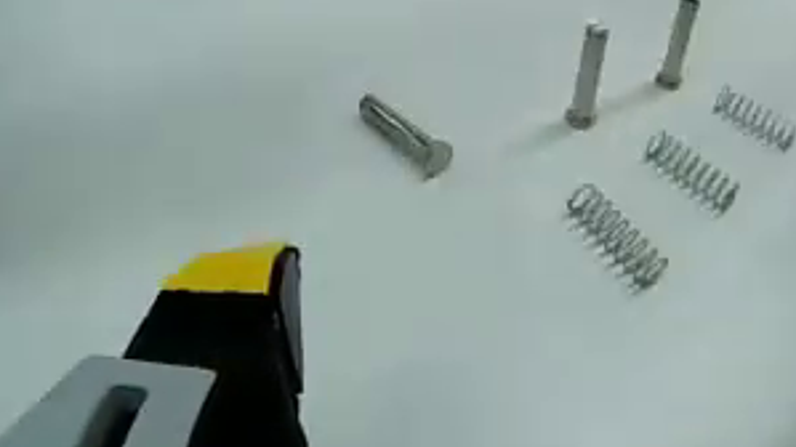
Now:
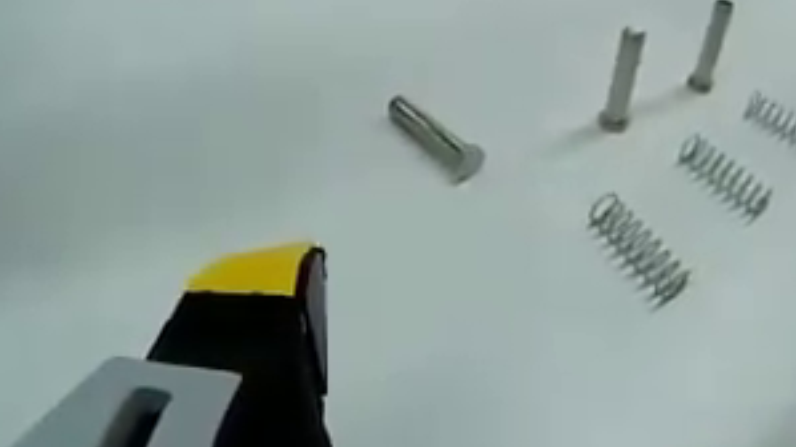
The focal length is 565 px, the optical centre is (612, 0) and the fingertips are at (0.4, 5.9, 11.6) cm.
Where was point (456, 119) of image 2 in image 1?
[423, 117]
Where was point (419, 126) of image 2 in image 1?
[389, 124]
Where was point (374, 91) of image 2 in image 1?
[345, 91]
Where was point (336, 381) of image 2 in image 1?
[308, 378]
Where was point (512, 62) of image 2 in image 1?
[481, 61]
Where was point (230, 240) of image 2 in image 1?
[206, 241]
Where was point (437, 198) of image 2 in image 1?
[408, 194]
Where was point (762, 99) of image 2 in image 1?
[731, 94]
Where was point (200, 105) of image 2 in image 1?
[178, 108]
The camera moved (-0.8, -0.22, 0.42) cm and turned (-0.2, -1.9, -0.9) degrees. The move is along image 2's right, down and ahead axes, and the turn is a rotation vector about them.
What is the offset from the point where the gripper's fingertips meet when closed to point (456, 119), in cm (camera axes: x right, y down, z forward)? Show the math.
Match in image 1: (423, 117)
Lens distortion: too large to triangulate
Depth ≈ 27.8 cm
Right of the camera ≈ -8.0 cm
Down from the camera ≈ 6.1 cm
Offset = (right, down, depth) − fingertips = (-8.0, 6.1, 27.8) − (0.4, 5.9, 11.6) = (-8.4, 0.2, 16.2) cm
Between the fingers? no
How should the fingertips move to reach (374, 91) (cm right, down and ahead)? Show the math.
Match in image 1: (345, 91)
Lens distortion: too large to triangulate
Depth ≈ 28.4 cm
Right of the camera ≈ -12.9 cm
Down from the camera ≈ 4.9 cm
Offset = (right, down, depth) − fingertips = (-12.9, 4.9, 28.4) − (0.4, 5.9, 11.6) = (-13.3, -1.0, 16.8) cm
Between the fingers? no
